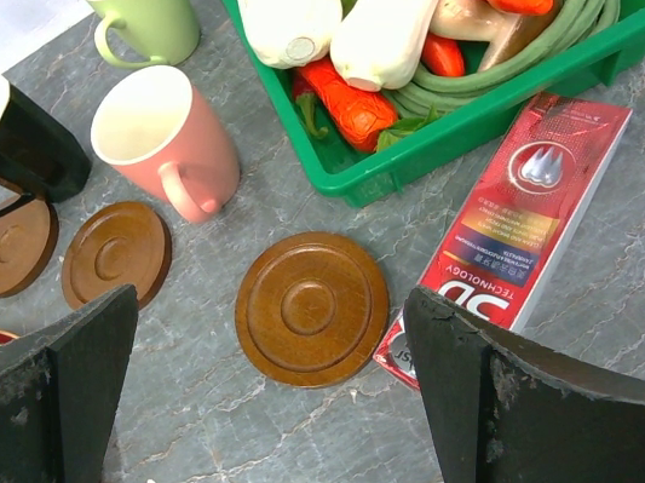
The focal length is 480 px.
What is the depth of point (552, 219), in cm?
25.9
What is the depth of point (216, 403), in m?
0.335
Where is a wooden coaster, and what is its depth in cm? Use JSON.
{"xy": [311, 308], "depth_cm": 32.8}
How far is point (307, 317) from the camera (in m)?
0.326
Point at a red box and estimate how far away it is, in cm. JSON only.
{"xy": [525, 223], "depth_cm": 26.4}
